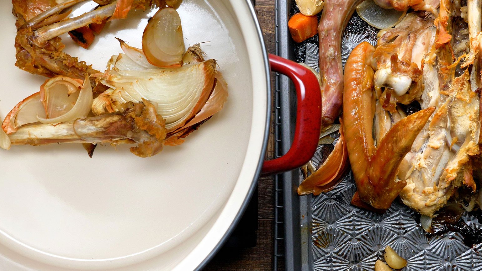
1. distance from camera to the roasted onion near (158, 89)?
0.349 m
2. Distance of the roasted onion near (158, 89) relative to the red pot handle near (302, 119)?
0.110 m
